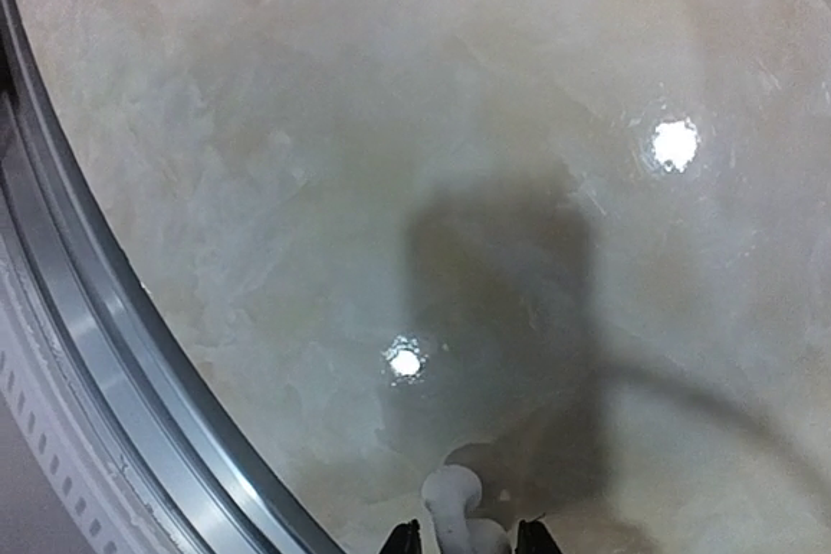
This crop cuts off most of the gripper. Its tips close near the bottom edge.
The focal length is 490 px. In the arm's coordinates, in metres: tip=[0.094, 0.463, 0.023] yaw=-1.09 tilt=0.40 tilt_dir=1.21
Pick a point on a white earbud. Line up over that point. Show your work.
White earbud: pixel (463, 527)
Where the gripper would land: (471, 537)
Error right in the image ≈ -0.001 m
Error up in the image ≈ 0.002 m
Image right, in the arm's axes = (cos(yaw), sin(yaw)) = (cos(-1.09), sin(-1.09)) = (0.462, -0.887)
Image up, in the arm's axes = (-sin(yaw), cos(yaw)) = (0.887, 0.462)
Move = error right × image right + error up × image up = -0.001 × (0.462, -0.887) + 0.002 × (0.887, 0.462) = (0.001, 0.002) m
Goal = tip + move = (0.094, 0.463) + (0.001, 0.002) = (0.095, 0.465) m
Length of the move = √(0.001² + 0.002²) = 0.002 m
Lined up already (within 0.02 m)? 0.002 < 0.02, so yes
